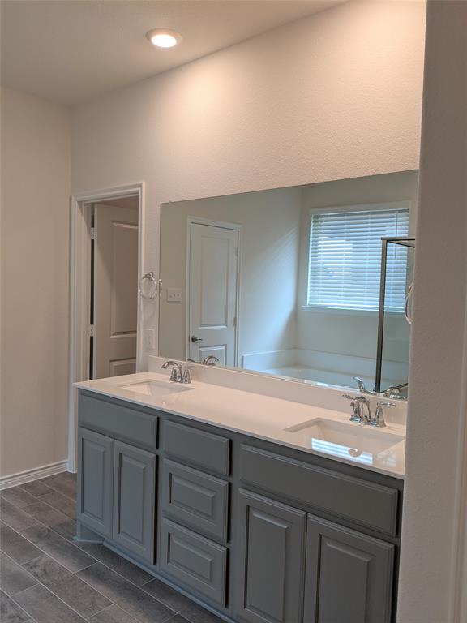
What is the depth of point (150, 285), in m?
3.038
